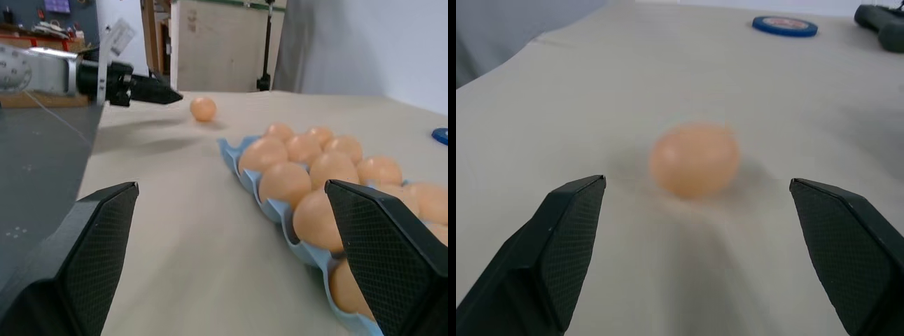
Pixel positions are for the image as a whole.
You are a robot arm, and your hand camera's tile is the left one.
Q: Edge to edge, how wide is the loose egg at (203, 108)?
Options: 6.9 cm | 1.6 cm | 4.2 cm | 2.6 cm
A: 4.2 cm
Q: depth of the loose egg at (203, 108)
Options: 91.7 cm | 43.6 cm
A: 43.6 cm
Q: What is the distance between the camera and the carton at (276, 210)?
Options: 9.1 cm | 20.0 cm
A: 20.0 cm
